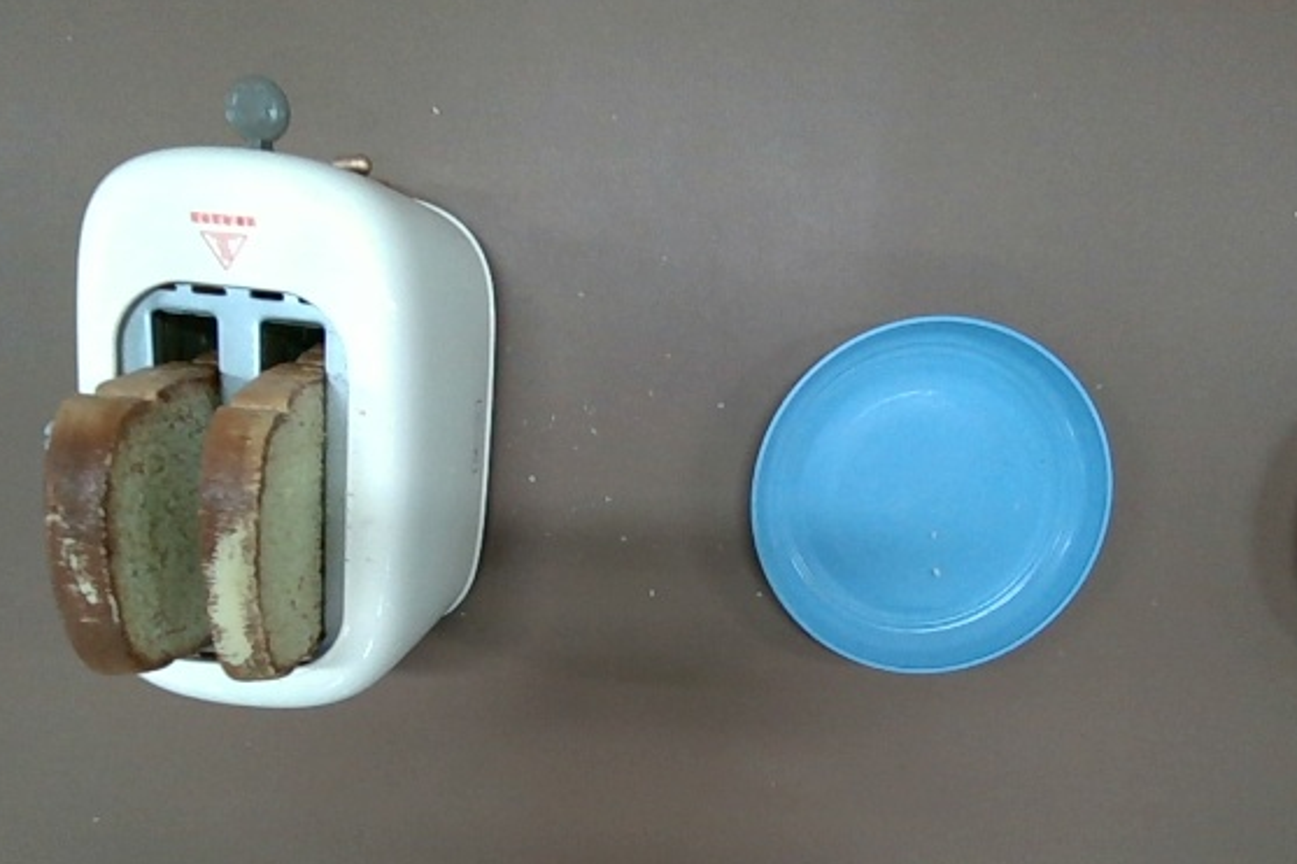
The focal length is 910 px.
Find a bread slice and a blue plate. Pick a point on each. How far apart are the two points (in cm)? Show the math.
Bread slice: pixel (124, 448), depth ≈ 28.9 cm
Blue plate: pixel (932, 478), depth ≈ 51.0 cm
Gap across the image ≈ 32.3 cm
Depth gap = 51.0 − 28.9 = 22.1 cm
Straight-line distance = √(gap across the image² + depth gap²) = √(32.3² + 22.1²) = 39.1 cm
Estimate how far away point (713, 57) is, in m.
0.464
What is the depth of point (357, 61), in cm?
46.5
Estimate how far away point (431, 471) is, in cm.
38.9
